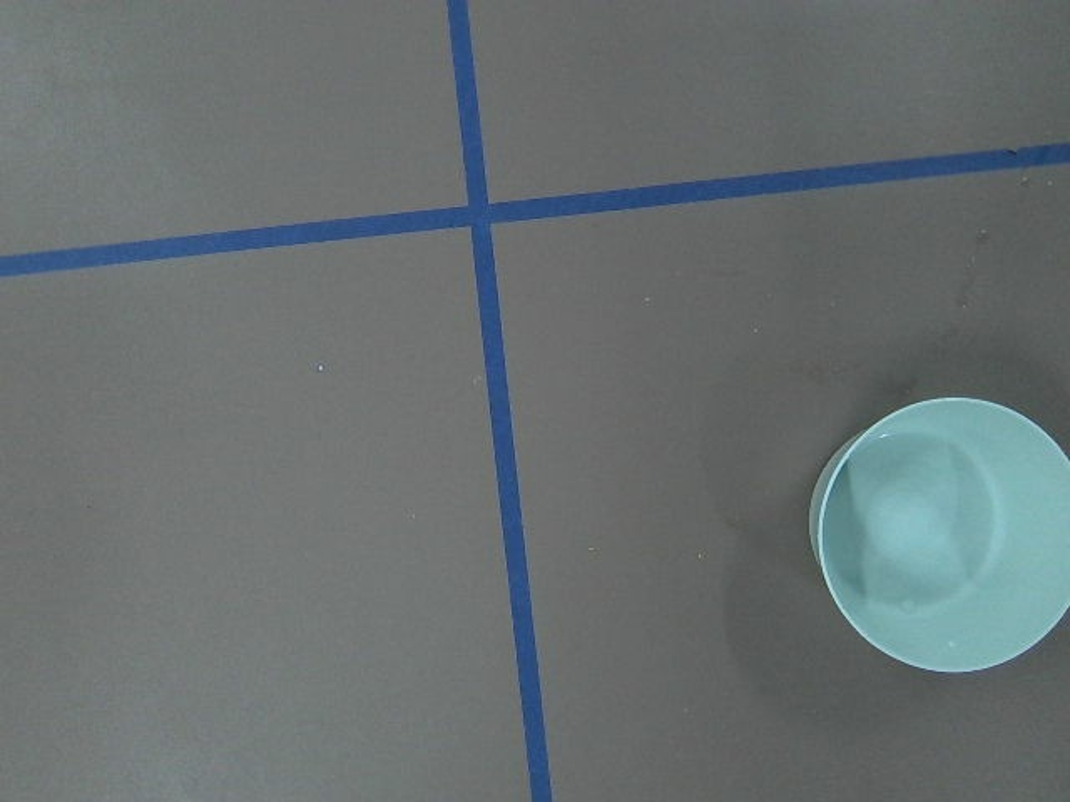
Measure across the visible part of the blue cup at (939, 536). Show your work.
Actual size ≈ 12.2 cm
Endpoints: (939, 400), (939, 670)
Size in the image = 670 - 400 = 270 px
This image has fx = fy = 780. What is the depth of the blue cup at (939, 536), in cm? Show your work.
Depth = focal length * actual size / size in the image = 780 * 12.2 / 270 = 35.2 cm
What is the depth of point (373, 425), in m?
0.388
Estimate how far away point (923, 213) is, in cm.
38.8
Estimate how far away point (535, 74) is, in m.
0.388
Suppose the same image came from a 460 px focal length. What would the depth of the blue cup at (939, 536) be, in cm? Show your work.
Depth = focal length * actual size / size in the image = 460 * 12.2 / 270 = 20.8 cm
